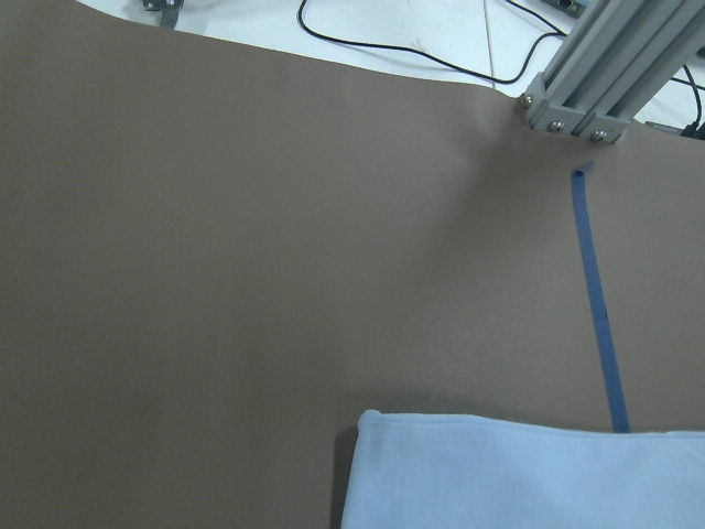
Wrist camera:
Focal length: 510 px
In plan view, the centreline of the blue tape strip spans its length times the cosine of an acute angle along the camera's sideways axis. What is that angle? 85°.
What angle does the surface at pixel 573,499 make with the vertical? 88°.
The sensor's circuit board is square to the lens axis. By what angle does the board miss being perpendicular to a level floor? 60°.
